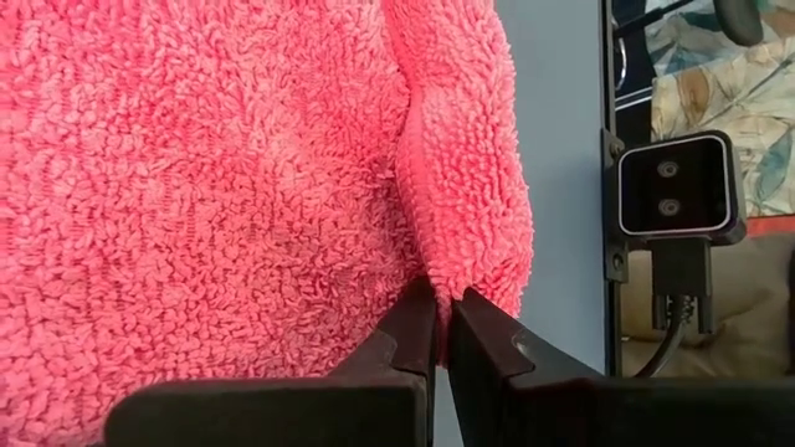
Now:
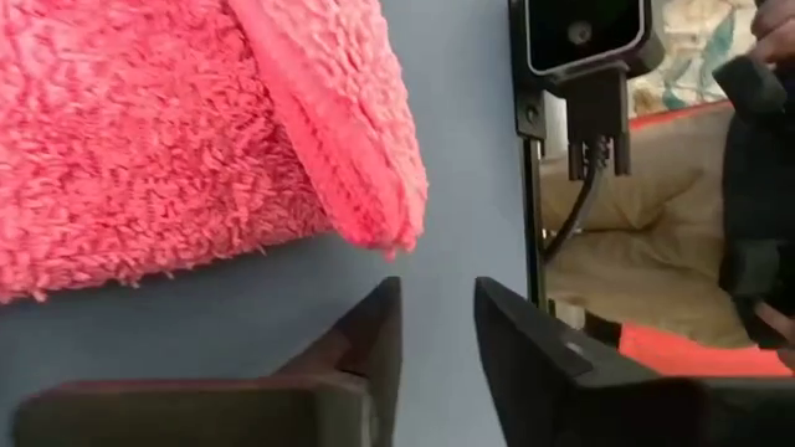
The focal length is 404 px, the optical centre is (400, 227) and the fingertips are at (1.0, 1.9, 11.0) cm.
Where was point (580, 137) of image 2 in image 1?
[665, 291]
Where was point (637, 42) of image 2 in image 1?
[723, 226]
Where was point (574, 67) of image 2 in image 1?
[661, 234]
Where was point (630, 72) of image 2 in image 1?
[713, 242]
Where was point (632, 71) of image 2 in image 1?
[716, 242]
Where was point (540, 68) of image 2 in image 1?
[630, 230]
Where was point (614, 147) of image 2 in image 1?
[698, 306]
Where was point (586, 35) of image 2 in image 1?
[675, 209]
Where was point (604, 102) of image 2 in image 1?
[689, 266]
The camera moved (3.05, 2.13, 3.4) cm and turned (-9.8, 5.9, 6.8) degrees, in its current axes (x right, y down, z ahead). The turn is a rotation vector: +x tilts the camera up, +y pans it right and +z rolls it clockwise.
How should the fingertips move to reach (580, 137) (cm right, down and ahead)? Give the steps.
Match in image 1: (665, 291)
Lens distortion: small
With the camera's turn undone = (665, 291) rotated by (9.8, -5.9, -6.8) degrees = (609, 192)
Parallax in y = 192 − 137 = 55 px
Pixels from centre = 192 − 227 = -35 px
Depth = (focal length × move down − pixels from centre × move ahead) ÷ parallax = (404 × 2.13 − (-35) × 3.4) ÷ 55 = (860.52 − (-119)) ÷ 55 = 979.52 ÷ 55 = 17.8 cm
Right of the camera = (x − centre x) × depth ÷ focal length = (580 − 400) × 17.8 ÷ 404 = 7.9 cm
Down from the camera = (y − centre y) × depth ÷ focal length = (137 − 227) × 17.8 ÷ 404 = -4.0 cm
From the fingertips = (right, down, depth) − fingertips = (7.9, -4.0, 17.8) − (1.0, 1.9, 11.0) = (6.9, -5.9, 6.8) cm
Between the fingers? no
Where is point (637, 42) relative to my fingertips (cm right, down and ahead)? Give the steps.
Match in image 1: (723, 226)
Lens distortion: small
With the camera's turn undone = (723, 226) rotated by (9.8, -5.9, -6.8) degrees = (660, 125)
Parallax in y = 125 − 42 = 83 px
Pixels from centre = 125 − 227 = -102 px
Depth = (focal length × move down − pixels from centre × move ahead) ÷ parallax = (404 × 2.13 − (-102) × 3.4) ÷ 83 = (860.52 − (-346.8)) ÷ 83 = 1207.32 ÷ 83 = 14.5 cm
Right of the camera ≈ 8.6 cm
Down from the camera ≈ -6.8 cm
From the fingertips = (right, down, depth) − fingertips = (8.6, -6.8, 14.5) − (1.0, 1.9, 11.0) = (7.6, -8.7, 3.5) cm
Between the fingers? no
